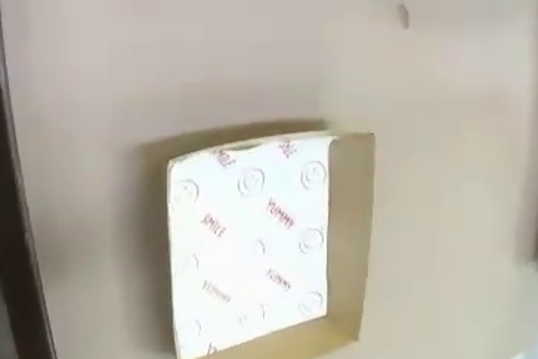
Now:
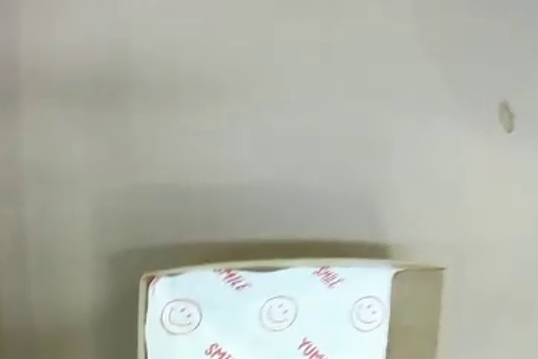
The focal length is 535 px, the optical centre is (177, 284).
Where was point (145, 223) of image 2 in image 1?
[147, 121]
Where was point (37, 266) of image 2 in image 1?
[60, 170]
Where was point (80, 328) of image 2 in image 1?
[100, 218]
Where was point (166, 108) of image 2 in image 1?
[158, 25]
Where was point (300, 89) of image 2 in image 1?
[257, 4]
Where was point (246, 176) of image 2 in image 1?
[221, 76]
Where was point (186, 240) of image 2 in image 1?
[180, 131]
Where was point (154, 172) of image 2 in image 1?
[152, 78]
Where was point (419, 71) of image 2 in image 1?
out of view
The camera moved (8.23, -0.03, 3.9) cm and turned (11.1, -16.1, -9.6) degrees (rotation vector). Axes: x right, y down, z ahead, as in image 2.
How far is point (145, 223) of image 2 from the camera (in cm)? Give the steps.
Match in image 1: (147, 121)
Lens distortion: small
Corrected for the turn = (147, 121) rotated by (-11.1, 16.1, 9.6) degrees = (316, 236)
Parallax in x = 316 - 145 = 171 px
Pixels from centre = 316 - 177 = 139 px
Depth = (focal length * move right - pixels from centre * move ahead) / parallax = (535 * 8.23 - 139 * 3.9) / 171 = (4403.05 - 542.1) / 171 = 3860.95 / 171 = 22.6 cm
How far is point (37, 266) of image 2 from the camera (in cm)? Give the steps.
Match in image 1: (60, 170)
Lens distortion: small
Corrected for the turn = (60, 170) rotated by (-11.1, 16.1, 9.6) degrees = (224, 272)
Parallax in x = 224 - 37 = 187 px
Pixels from centre = 224 - 177 = 47 px
Depth = (focal length * move right - pixels from centre * move ahead) / parallax = (535 * 8.23 - 47 * 3.9) / 187 = (4403.05 - 183.3) / 187 = 4219.75 / 187 = 22.6 cm
